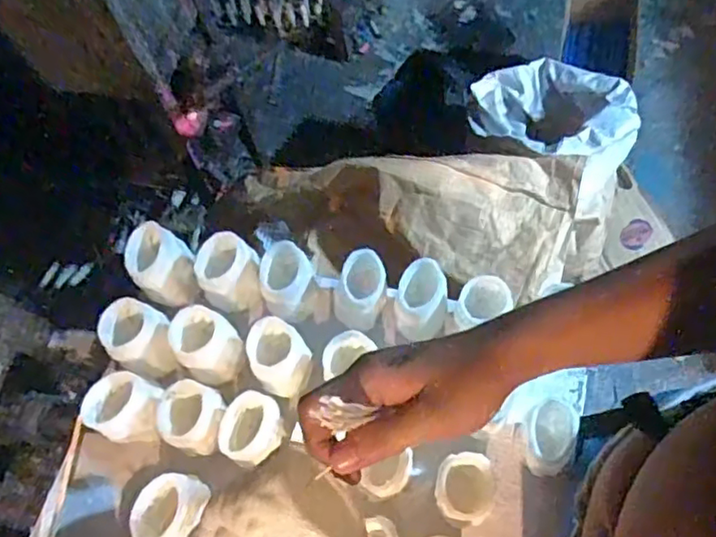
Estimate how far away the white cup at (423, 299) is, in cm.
75.6
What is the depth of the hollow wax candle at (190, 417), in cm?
72.1
